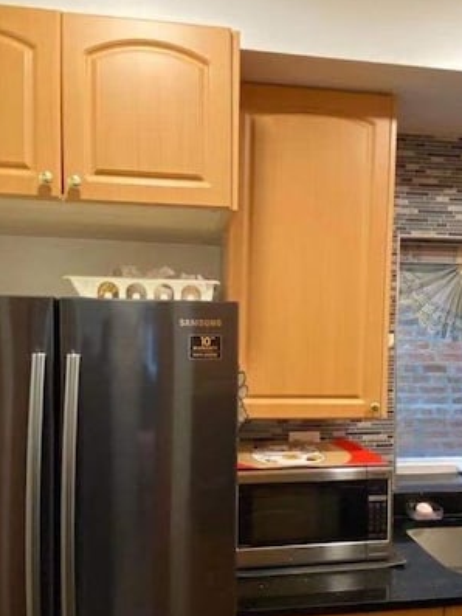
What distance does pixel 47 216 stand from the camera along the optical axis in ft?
5.73

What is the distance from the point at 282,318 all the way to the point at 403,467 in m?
0.95

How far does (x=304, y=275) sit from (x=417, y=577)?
0.93 m

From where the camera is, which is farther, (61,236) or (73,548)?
(61,236)

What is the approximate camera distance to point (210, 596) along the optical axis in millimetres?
1275

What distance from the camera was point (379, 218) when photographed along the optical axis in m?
1.85

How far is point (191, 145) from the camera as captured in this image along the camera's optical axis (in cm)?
157

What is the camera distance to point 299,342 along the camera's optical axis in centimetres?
181

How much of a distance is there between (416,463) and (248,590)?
103cm

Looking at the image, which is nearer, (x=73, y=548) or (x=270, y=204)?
(x=73, y=548)

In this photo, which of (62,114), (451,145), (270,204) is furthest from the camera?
(451,145)

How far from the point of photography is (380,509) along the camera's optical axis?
5.64 feet

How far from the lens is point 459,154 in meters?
2.29

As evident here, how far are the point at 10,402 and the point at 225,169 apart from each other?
0.78 meters

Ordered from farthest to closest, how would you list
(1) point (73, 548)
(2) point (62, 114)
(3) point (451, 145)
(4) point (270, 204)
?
(3) point (451, 145)
(4) point (270, 204)
(2) point (62, 114)
(1) point (73, 548)

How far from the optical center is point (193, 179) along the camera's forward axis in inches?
61.9

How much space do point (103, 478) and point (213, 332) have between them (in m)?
0.38

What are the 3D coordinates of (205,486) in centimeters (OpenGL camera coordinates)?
(-5, -39, -127)

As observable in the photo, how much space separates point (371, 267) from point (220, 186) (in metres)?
0.55

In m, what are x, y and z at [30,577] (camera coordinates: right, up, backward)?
(-0.40, -0.54, -1.19)

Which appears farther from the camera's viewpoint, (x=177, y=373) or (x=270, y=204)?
(x=270, y=204)

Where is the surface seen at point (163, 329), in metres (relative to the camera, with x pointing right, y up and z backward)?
(-0.14, -0.05, -1.26)

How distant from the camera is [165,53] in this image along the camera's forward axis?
1566 mm
